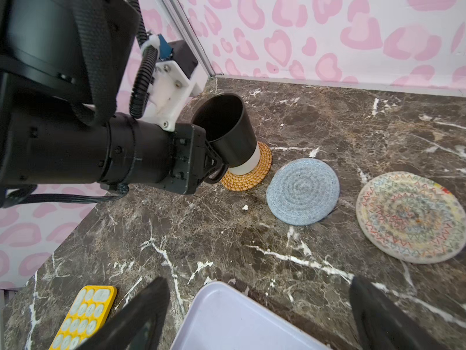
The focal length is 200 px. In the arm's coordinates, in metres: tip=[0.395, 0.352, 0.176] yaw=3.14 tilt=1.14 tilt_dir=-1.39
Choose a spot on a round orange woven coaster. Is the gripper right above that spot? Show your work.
Round orange woven coaster: at (237, 183)
Spot straight below the gripper: (308, 311)
Offset right in the image ~ -0.094 m
Offset up in the image ~ 0.180 m
Image right, in the arm's axes = (cos(yaw), sin(yaw)) = (cos(3.14), sin(3.14)) = (-1.000, 0.002)
Image up, in the arm's axes = (-sin(yaw), cos(yaw)) = (-0.002, -1.000)
Move = offset right * image right + offset up * image up = -0.094 * (-1.000, 0.002) + 0.180 * (-0.002, -1.000) = (0.094, -0.180) m
Goal = tip + move = (0.395, 0.352) + (0.094, -0.180) = (0.489, 0.172) m
Length of the move = sqrt(0.094**2 + (-0.180)**2) = 0.203 m
Lined up (within 0.02 m)? 0.203 >= 0.02, so no
